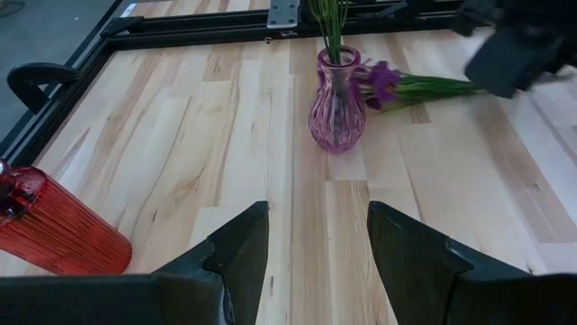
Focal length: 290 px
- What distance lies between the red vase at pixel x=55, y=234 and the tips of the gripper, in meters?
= 0.201
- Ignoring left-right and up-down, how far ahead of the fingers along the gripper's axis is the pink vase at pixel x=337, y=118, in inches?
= 7.5
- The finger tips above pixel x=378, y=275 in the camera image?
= yes
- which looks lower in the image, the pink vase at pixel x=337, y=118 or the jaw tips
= the jaw tips
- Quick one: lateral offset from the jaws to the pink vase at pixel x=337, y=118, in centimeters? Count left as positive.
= -3.5
